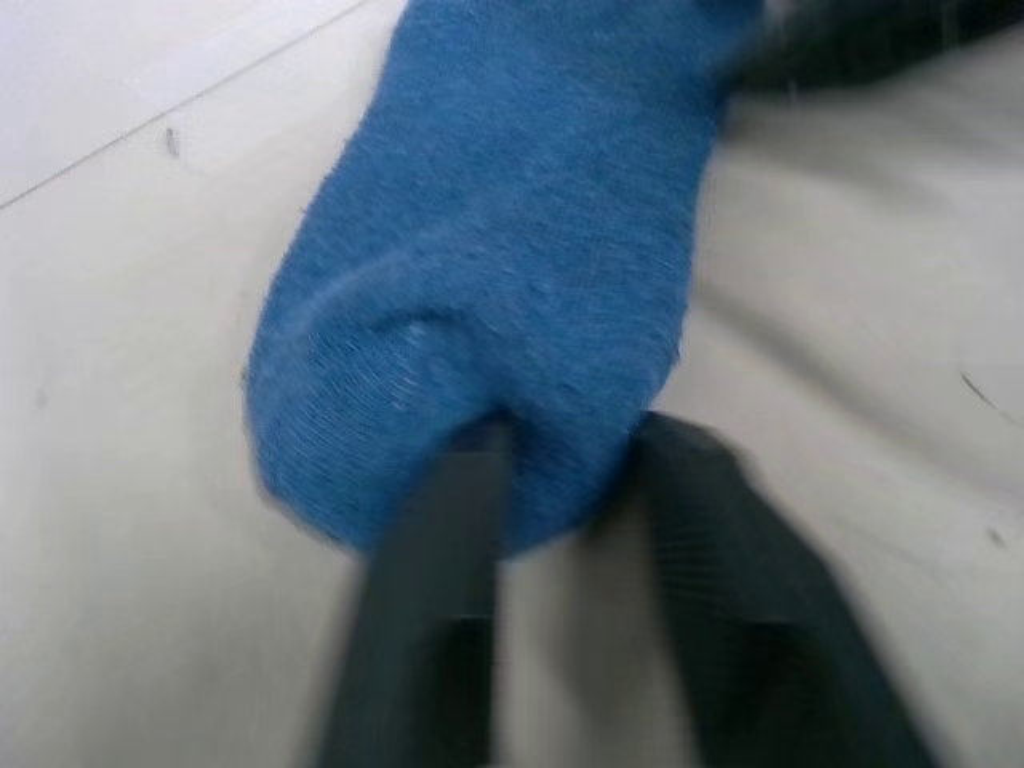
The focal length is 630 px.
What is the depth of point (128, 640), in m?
0.093
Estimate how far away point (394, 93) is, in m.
0.143
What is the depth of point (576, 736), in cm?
8.1
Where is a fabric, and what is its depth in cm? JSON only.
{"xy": [488, 256], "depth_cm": 10.8}
